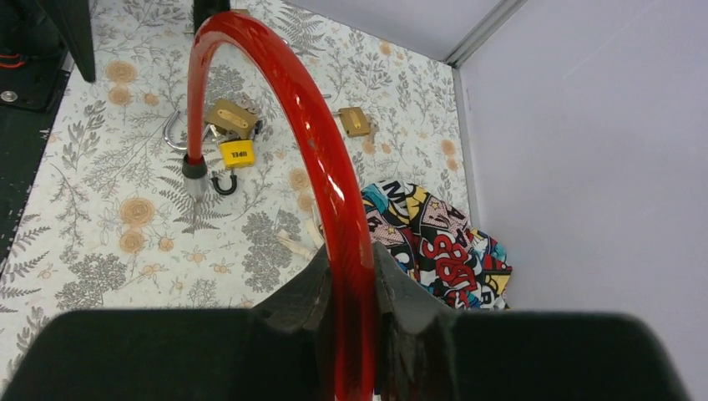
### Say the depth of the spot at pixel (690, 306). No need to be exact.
44 cm

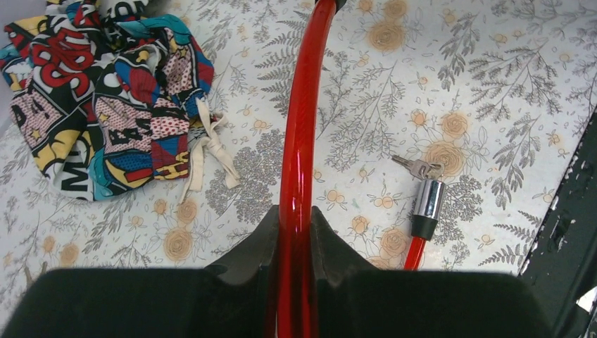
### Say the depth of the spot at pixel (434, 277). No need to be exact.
3 cm

